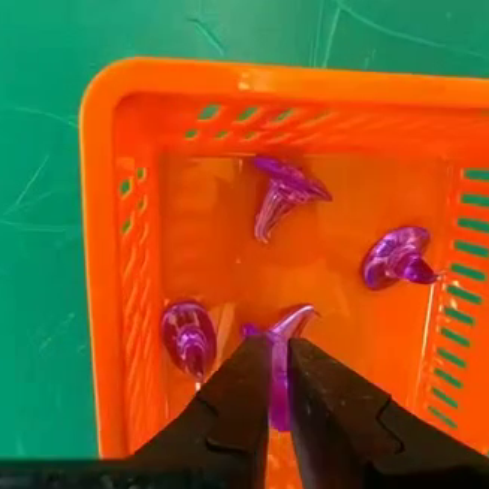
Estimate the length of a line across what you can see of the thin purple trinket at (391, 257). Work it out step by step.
True size ≈ 1.7 cm
Endpoints: (363, 261), (423, 254)
Apparent size = √((423 - 363)² + (261 - 254)²) = 60 px
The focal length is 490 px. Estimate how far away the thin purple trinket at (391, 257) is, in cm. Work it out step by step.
Depth = focal length · true size / apparent size = 490 · 1.7 / 60 = 13.9 cm
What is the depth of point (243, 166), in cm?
12.6
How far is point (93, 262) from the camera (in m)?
0.069
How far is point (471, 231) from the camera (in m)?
0.136
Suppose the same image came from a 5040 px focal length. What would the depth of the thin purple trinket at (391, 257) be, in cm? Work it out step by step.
Depth = focal length · true size / apparent size = 5040 · 1.7 / 60 = 142.8 cm
